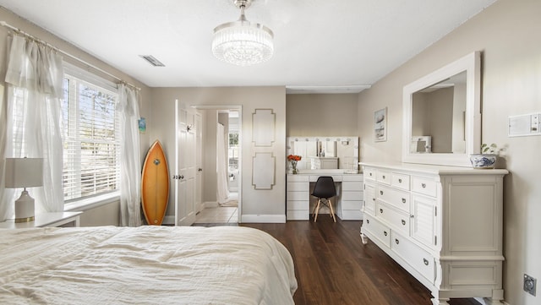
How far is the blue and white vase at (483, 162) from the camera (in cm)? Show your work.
Edges: (470, 161), (497, 161)
Real size ≈ 21.1 cm
Apparent size = 497 − 470 = 27 px
Focal length ≈ 240 px
Distance = focal length × real size ÷ apparent size = 240 × 21.1 ÷ 27 = 187.6 cm
